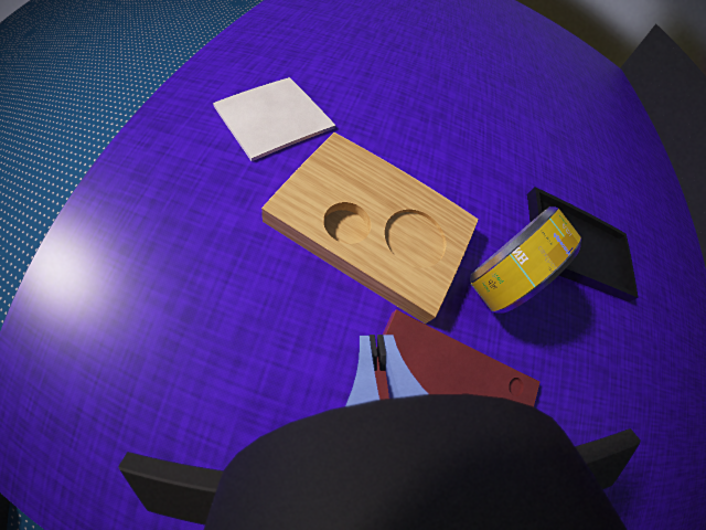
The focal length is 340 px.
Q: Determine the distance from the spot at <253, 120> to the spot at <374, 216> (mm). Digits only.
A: 144
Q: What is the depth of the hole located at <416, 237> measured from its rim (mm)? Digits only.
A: 4
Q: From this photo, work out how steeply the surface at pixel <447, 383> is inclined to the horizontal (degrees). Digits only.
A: 0
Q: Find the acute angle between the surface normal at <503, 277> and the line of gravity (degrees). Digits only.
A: 72
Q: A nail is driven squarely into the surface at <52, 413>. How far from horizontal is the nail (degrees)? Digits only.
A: 90
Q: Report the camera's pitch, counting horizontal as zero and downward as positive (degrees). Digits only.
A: 64
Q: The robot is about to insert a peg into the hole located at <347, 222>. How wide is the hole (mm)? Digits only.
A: 33
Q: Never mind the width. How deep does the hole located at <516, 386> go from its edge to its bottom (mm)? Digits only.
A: 4
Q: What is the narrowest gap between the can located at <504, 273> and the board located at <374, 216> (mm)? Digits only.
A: 10
